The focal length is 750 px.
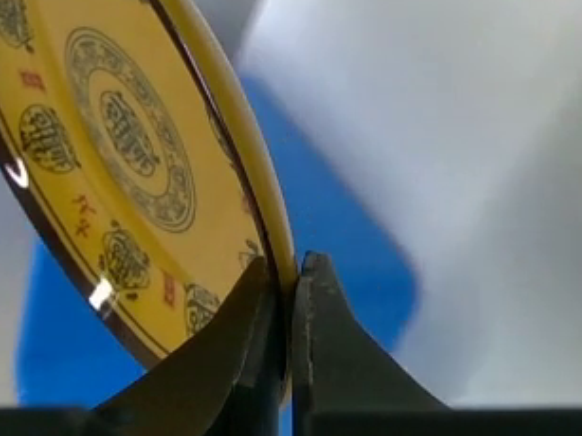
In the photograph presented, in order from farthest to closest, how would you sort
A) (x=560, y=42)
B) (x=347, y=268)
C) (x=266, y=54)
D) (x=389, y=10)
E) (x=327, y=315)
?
1. (x=266, y=54)
2. (x=389, y=10)
3. (x=347, y=268)
4. (x=560, y=42)
5. (x=327, y=315)

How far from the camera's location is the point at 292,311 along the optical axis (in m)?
0.116

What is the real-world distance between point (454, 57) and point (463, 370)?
0.541 feet

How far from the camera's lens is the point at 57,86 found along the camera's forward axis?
20.0 cm

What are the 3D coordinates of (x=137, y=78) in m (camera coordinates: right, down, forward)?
(-0.036, -0.033, 0.176)

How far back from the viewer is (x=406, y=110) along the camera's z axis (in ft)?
1.376

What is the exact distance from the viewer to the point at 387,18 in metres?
0.429

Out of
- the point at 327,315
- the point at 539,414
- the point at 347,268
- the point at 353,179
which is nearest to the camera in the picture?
the point at 539,414

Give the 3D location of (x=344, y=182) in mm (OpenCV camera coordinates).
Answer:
(33, -22, 463)

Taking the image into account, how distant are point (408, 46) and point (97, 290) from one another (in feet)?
0.848

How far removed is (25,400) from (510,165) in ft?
1.671

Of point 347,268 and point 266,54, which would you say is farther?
point 266,54

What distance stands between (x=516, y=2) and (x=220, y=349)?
30.4 centimetres

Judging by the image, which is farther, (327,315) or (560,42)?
(560,42)

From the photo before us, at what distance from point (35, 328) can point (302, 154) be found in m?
0.330

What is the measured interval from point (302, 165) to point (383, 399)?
382mm

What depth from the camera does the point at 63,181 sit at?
0.214m

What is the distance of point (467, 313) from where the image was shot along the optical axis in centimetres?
39.3

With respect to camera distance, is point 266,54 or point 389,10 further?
point 266,54

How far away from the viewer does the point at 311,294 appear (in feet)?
0.384

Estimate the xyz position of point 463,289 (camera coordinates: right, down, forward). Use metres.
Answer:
(0.091, 0.037, 0.394)

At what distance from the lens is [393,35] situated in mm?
425

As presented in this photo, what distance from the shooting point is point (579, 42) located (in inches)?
12.72
